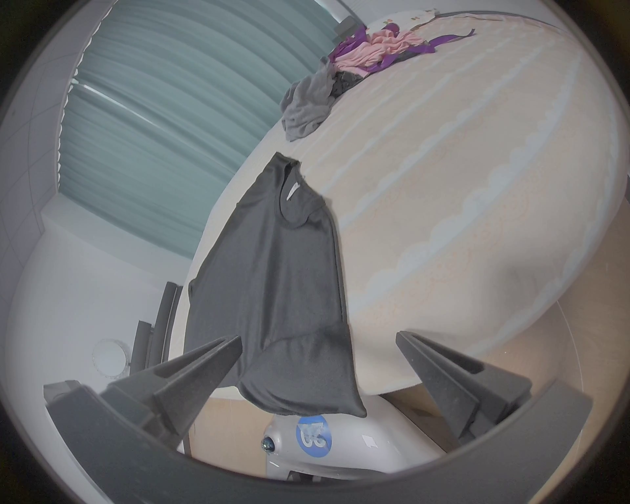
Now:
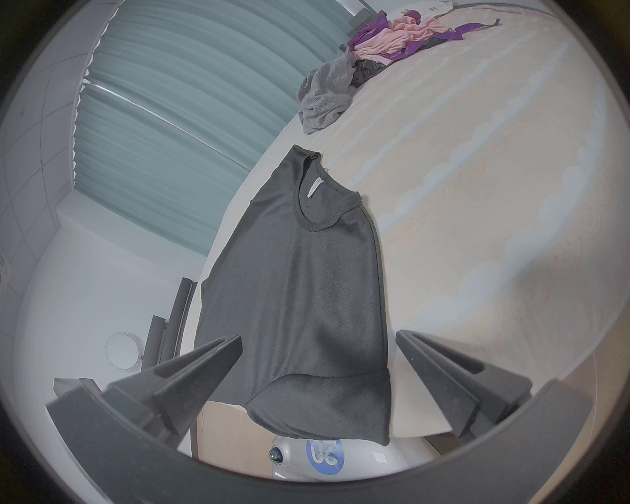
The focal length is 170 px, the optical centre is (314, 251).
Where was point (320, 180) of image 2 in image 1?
[297, 185]
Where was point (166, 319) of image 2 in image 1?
[152, 324]
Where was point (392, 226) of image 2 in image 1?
[351, 222]
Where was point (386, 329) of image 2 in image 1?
[344, 300]
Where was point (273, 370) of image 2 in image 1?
[258, 348]
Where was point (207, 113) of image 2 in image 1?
[193, 115]
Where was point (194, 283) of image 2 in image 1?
[179, 287]
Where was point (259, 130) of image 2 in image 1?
[244, 133]
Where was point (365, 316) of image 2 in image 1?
[328, 292]
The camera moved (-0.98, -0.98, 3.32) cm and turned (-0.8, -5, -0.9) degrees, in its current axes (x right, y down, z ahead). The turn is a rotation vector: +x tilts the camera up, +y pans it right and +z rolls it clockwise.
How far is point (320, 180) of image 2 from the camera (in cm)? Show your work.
Same point in image 1: (297, 185)
Lens distortion: small
Without the rotation = (297, 185) rotated by (0.8, 5, 0.9) degrees = (313, 182)
Parallax in x = 313 - 320 = -7 px, too small to triangulate
Depth ≈ 22.2 cm
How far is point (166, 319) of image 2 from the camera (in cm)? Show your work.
Same point in image 1: (152, 324)
Lens distortion: too large to triangulate
Depth ≈ 162.7 cm
